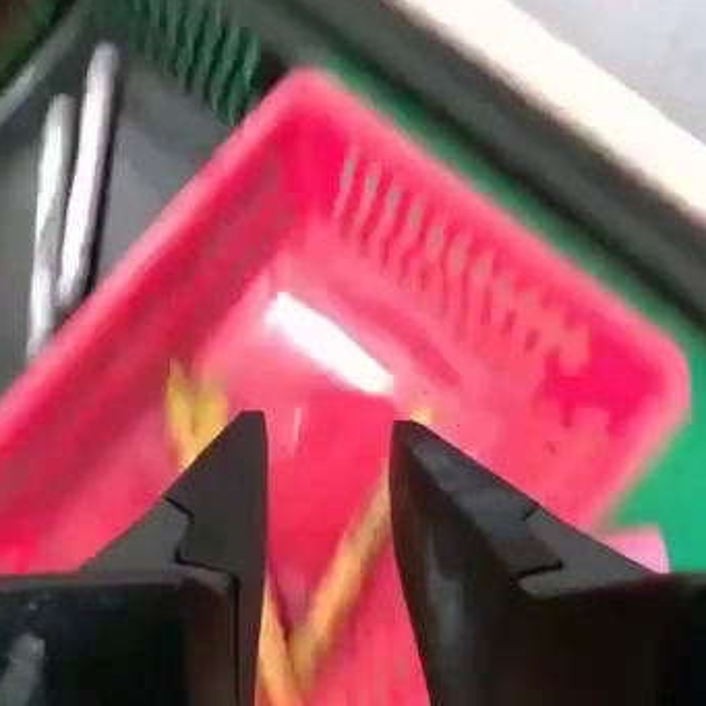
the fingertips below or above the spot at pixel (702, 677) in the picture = Above.
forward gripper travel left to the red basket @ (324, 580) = 54 millimetres.
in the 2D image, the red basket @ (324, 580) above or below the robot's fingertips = Below.
